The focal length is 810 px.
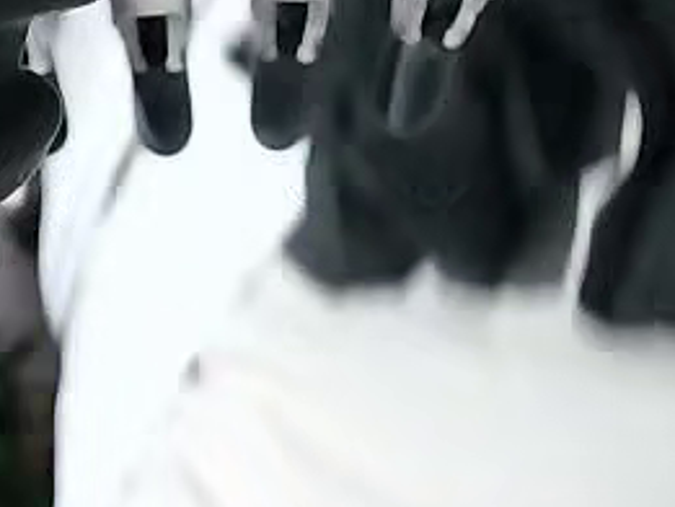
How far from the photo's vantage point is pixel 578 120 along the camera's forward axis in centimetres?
40.7

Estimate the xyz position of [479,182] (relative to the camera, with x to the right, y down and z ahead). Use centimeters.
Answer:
(6.7, -3.4, 43.1)

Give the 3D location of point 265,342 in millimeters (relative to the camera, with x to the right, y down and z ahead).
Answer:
(-52, 66, 615)

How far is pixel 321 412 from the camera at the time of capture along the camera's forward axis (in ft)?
1.75

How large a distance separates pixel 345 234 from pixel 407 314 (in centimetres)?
5.9

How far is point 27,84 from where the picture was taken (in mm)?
66

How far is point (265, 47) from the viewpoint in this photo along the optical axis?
16.3 cm

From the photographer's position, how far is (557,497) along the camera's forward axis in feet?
1.27

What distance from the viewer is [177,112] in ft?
0.57

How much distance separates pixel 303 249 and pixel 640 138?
201 millimetres

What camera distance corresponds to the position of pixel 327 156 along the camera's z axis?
0.49m

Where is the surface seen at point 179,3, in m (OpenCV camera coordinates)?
(-0.028, -0.045, 0.150)

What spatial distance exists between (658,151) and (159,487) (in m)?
0.49

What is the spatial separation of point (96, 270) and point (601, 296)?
2.370ft

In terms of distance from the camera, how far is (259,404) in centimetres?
59.8

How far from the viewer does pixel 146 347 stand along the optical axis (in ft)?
2.65
